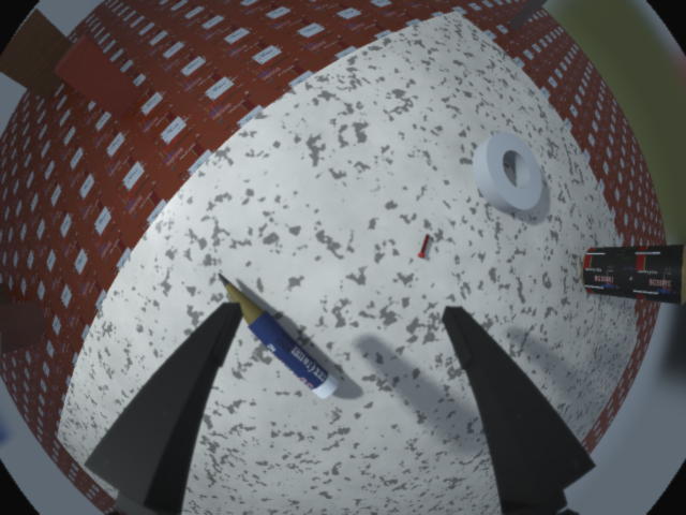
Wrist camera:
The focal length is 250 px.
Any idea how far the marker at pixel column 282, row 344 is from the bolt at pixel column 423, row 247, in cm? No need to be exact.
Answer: 11
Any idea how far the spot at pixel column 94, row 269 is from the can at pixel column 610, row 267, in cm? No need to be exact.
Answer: 178
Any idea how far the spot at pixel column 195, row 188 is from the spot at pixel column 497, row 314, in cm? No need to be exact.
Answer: 25
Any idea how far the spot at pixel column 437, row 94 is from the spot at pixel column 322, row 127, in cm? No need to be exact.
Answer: 10
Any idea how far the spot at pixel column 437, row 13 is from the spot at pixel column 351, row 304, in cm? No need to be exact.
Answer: 213
